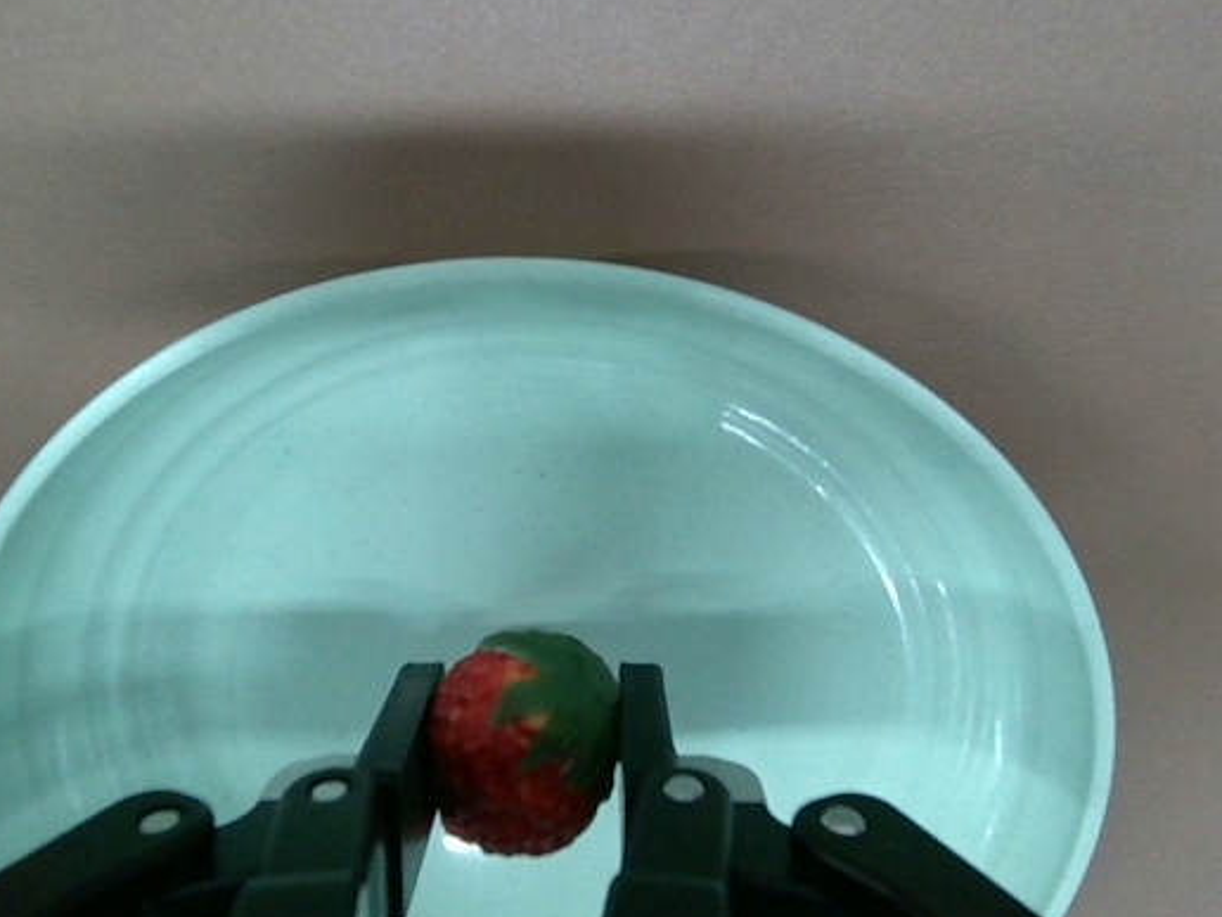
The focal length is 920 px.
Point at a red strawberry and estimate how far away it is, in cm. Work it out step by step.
Location: (524, 747)
Endpoints: (524, 631), (524, 854)
Apparent size = 854 - 631 = 223 px
Actual size ≈ 3.1 cm
Distance = focal length * actual size / apparent size = 920 * 3.1 / 223 = 12.8 cm
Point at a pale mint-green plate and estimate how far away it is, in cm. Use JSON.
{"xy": [529, 458], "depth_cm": 16.0}
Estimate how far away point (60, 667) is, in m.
0.160
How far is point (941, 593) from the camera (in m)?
0.159
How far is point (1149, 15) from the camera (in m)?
0.139
